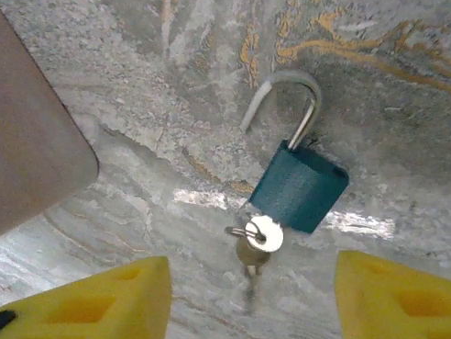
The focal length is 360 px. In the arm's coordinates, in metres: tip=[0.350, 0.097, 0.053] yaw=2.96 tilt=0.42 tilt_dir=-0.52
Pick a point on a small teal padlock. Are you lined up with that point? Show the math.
Small teal padlock: at (302, 188)
Going straight down, the gripper lands at: (281, 224)
Gap right in the image ≈ 0.007 m
Gap up in the image ≈ 0.013 m
Image right, in the arm's axes = (cos(yaw), sin(yaw)) = (cos(2.96), sin(2.96)) = (-0.984, 0.181)
Image up, in the arm's axes = (-sin(yaw), cos(yaw)) = (-0.181, -0.984)
Move = gap right × image right + gap up × image up = 0.007 × (-0.984, 0.181) + 0.013 × (-0.181, -0.984) = (-0.009, -0.012) m
Target = tip + move = (0.350, 0.097) + (-0.009, -0.012) = (0.341, 0.085) m
Length of the move = √((-0.009)² + (-0.012)²) = 0.015 m
Lined up (within 0.02 m)? 0.015 < 0.02, so yes
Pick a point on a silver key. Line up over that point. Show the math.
Silver key: at (265, 234)
Going straight down, the gripper lands at: (281, 224)
Gap right in the image ≈ -0.010 m
Gap up in the image ≈ -0.013 m
Image right, in the arm's axes = (cos(yaw), sin(yaw)) = (cos(2.96), sin(2.96)) = (-0.984, 0.181)
Image up, in the arm's axes = (-sin(yaw), cos(yaw)) = (-0.181, -0.984)
Move = gap right × image right + gap up × image up = -0.010 × (-0.984, 0.181) + (-0.013) × (-0.181, -0.984) = (0.012, 0.011) m
Target = tip + move = (0.350, 0.097) + (0.012, 0.011) = (0.362, 0.108) m
Length of the move = √(0.012² + 0.011²) = 0.016 m
Lined up before the move (within 0.02 m)? 0.016 < 0.02, so yes
